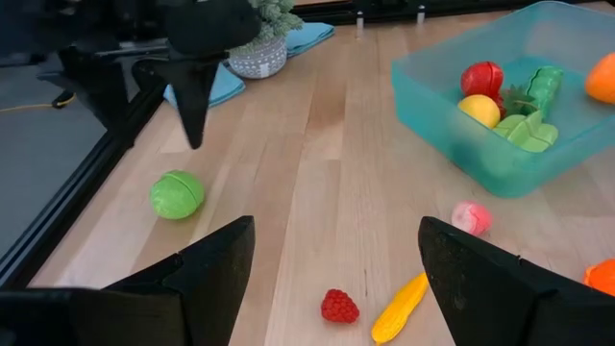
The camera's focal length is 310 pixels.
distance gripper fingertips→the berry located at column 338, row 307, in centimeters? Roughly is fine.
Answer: 13
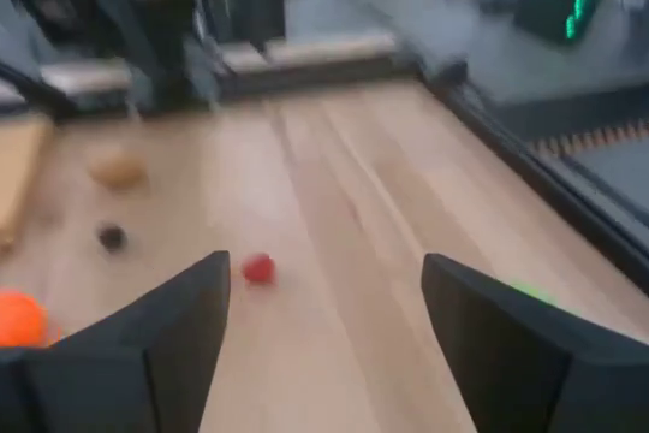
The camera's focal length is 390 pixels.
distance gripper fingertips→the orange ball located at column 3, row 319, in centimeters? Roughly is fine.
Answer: 27
